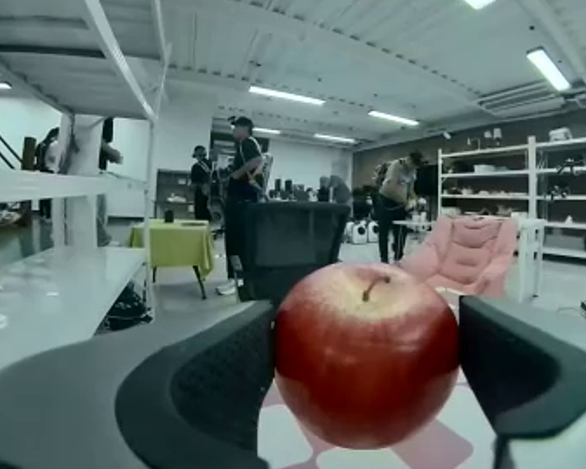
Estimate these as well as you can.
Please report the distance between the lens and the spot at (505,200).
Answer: Approx. 11.4 ft.
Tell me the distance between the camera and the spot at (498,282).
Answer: Approx. 3.8 ft.
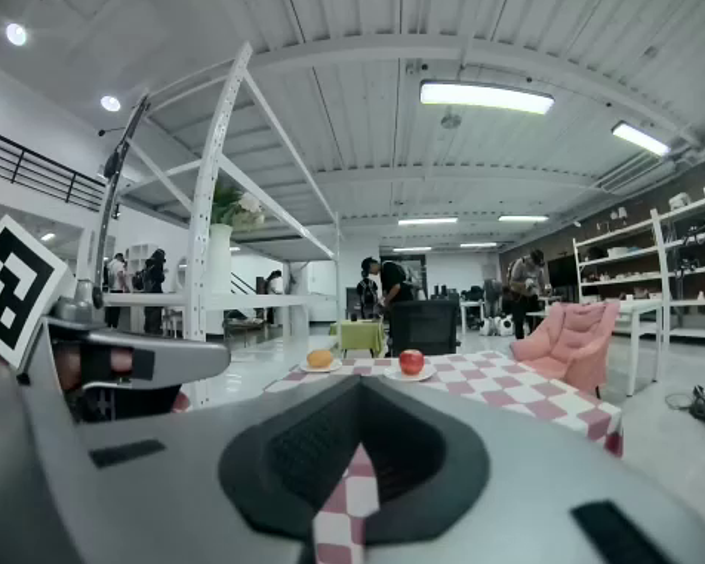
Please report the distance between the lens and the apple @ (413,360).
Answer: Approx. 2.1 ft.
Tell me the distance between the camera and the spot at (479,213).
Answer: Approx. 14.5 ft.
